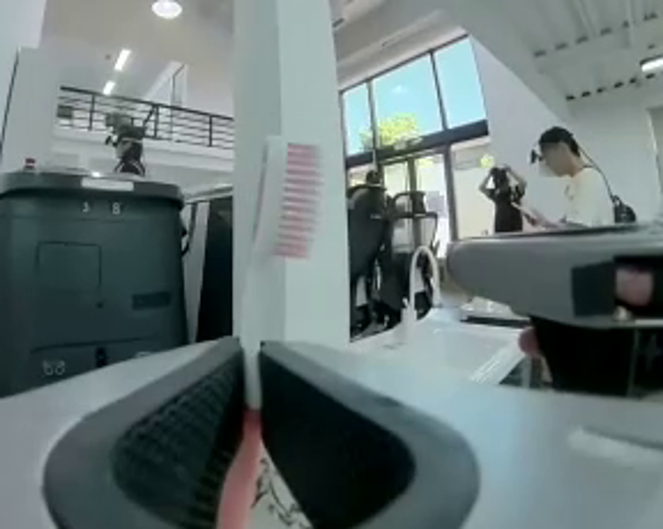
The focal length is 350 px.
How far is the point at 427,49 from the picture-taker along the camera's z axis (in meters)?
5.47

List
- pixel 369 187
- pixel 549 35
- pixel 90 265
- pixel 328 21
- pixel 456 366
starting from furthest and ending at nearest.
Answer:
pixel 549 35, pixel 369 187, pixel 456 366, pixel 328 21, pixel 90 265

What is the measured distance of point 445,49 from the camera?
540.7 cm

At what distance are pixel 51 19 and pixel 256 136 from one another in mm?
5761

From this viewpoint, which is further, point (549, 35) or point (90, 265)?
point (549, 35)

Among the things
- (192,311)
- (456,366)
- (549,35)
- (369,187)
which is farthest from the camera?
(549,35)

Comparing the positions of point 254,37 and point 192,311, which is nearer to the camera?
point 254,37

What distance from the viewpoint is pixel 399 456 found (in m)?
0.07

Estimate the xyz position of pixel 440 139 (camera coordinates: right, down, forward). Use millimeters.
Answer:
(1932, -2035, 5751)

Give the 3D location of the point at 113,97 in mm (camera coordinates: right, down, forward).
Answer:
(-3517, -2648, 4466)

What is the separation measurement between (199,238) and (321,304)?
63.1cm

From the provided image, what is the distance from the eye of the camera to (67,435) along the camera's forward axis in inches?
1.99

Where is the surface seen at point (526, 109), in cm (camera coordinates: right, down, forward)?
(296.3, -207.4, 468.8)

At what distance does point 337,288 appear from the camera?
0.90 meters

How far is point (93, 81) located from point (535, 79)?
6.46 metres

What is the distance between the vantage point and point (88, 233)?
28.34 inches

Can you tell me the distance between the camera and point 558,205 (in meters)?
4.59

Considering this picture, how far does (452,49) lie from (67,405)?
22.191 feet

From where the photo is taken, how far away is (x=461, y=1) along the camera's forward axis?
200.0 cm

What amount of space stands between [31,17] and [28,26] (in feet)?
0.23

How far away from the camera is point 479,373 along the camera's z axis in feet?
3.30

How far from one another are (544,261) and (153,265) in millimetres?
916

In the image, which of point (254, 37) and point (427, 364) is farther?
point (427, 364)
